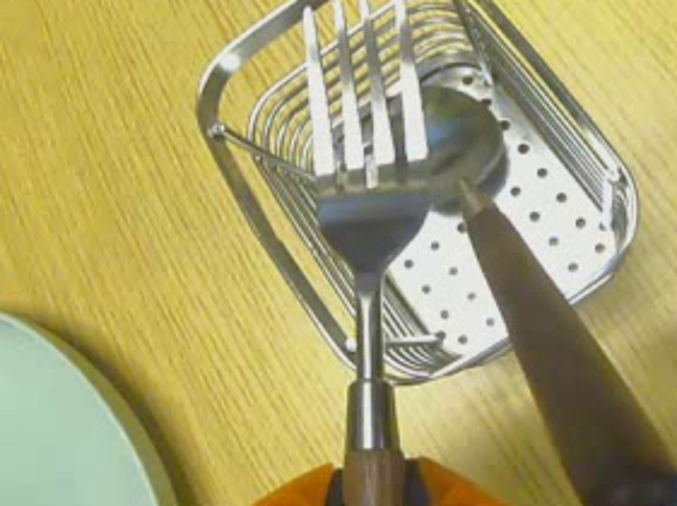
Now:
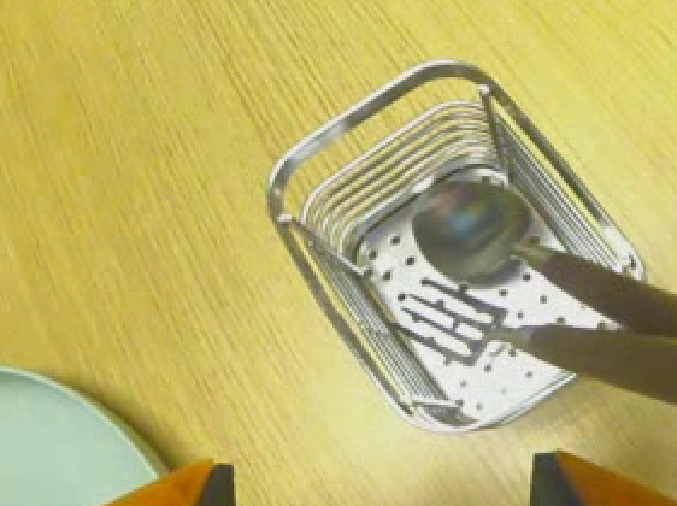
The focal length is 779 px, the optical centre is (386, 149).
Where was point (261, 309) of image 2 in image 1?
[228, 231]
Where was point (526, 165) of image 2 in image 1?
[504, 62]
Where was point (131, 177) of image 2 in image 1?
[93, 92]
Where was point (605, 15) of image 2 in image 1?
out of view
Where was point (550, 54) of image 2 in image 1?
out of view
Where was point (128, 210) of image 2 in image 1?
[91, 128]
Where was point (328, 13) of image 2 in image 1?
out of view
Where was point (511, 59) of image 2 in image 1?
out of view
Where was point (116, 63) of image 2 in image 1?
out of view
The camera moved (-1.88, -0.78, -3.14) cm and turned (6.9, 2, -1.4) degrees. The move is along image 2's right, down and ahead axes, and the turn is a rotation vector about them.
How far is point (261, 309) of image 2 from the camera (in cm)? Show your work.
In image 1: (228, 231)
Lens distortion: too large to triangulate
Depth by eye ≈ 30.5 cm
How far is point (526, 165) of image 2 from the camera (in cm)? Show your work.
In image 1: (504, 62)
Lens distortion: too large to triangulate
Depth by eye ≈ 27.1 cm
